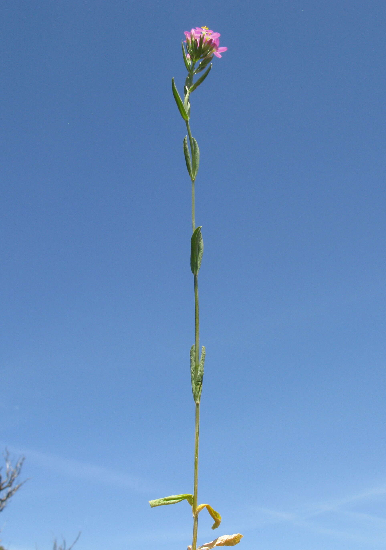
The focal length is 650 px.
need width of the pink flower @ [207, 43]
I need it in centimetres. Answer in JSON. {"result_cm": 1.9}
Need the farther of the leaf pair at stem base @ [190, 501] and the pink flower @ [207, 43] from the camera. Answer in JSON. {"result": "pink flower"}
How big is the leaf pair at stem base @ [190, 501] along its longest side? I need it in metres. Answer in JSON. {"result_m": 0.026}
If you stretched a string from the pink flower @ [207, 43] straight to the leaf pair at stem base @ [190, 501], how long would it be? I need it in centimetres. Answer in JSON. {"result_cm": 19.1}
